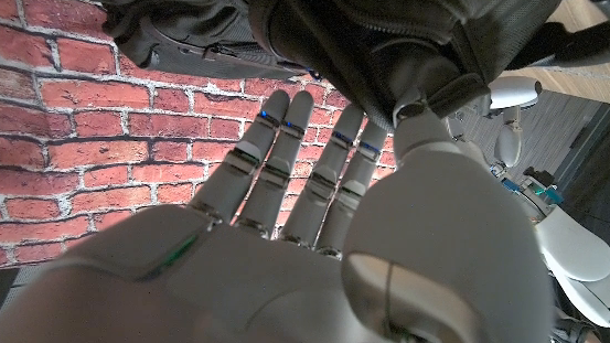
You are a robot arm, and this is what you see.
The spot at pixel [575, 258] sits 0.365 metres from the camera.
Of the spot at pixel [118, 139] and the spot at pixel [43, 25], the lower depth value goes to the spot at pixel [43, 25].
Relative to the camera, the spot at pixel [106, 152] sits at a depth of 0.660 metres.
